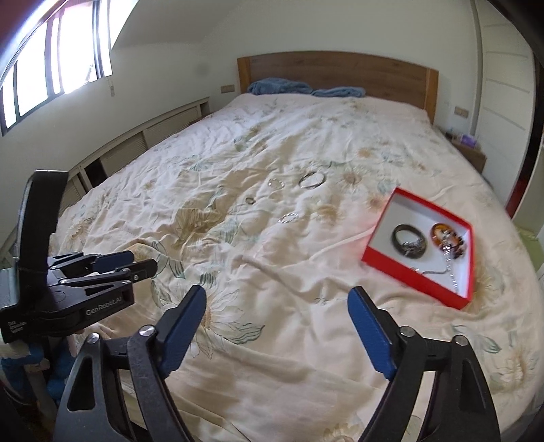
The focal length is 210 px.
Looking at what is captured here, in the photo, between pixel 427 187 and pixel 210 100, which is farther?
pixel 210 100

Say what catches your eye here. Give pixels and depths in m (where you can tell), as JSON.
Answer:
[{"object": "large bangle", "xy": [312, 179]}, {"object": "red box", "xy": [416, 273], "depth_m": 0.255}, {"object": "thin ring", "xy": [276, 183]}, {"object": "beaded bracelet", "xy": [288, 217]}, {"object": "nightstand", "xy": [469, 153]}, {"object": "amber bracelet", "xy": [445, 234]}]

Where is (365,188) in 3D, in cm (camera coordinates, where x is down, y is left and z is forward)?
(-10.4, -21.1, 46.5)

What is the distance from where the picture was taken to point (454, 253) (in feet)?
0.981

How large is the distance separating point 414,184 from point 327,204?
0.873 feet

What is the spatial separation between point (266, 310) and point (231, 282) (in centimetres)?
7.0

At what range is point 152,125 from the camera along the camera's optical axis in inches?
55.80

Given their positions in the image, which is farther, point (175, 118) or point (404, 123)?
point (175, 118)

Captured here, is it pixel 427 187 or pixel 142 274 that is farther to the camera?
pixel 427 187

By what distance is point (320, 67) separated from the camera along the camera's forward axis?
1388 millimetres

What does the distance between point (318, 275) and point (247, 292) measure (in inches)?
4.37

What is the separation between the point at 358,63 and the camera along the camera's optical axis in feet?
4.115

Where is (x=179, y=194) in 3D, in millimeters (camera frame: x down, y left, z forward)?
(-96, 252, 492)

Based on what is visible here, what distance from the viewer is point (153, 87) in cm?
123.7

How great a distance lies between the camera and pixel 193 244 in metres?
0.382

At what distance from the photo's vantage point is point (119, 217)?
455mm

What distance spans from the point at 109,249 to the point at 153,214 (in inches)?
5.67

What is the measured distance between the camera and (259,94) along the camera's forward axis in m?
1.392
